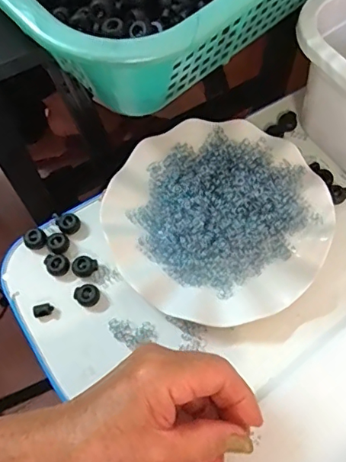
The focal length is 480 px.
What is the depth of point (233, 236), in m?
0.393
